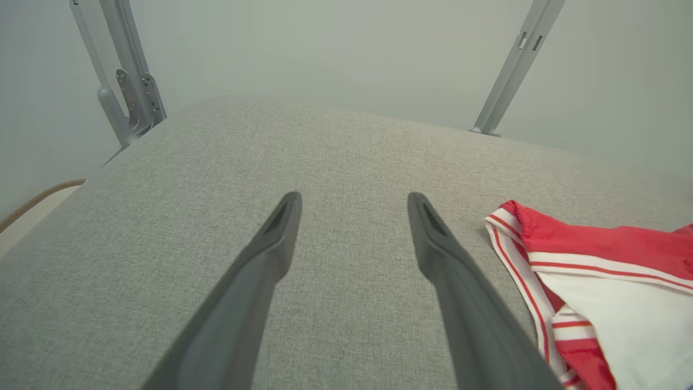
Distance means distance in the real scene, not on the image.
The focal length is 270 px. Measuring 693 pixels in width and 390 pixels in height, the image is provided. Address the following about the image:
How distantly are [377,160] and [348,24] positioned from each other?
457 millimetres

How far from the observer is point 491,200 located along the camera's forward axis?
0.307m

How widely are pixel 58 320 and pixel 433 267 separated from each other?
0.255m

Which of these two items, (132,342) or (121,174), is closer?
(132,342)

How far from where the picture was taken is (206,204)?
0.256 meters

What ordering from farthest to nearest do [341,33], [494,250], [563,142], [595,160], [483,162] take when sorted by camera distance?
[563,142]
[341,33]
[595,160]
[483,162]
[494,250]

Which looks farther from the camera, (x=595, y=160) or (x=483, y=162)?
(x=595, y=160)

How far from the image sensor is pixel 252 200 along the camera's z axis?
10.43 inches

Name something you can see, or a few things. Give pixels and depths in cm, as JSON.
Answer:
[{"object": "garment", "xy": [595, 243], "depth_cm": 23.8}]

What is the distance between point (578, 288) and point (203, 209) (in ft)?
1.114

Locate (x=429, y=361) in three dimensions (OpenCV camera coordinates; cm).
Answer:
(5.9, 12.4, 18.4)

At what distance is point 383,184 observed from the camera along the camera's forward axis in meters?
0.304

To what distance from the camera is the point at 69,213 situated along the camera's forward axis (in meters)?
0.242

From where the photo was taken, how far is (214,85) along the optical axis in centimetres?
74.4

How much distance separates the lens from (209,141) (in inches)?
13.26

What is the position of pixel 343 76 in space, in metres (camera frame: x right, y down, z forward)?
(-0.006, -0.295, 0.705)

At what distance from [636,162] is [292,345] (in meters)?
1.153

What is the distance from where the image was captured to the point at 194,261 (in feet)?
0.699
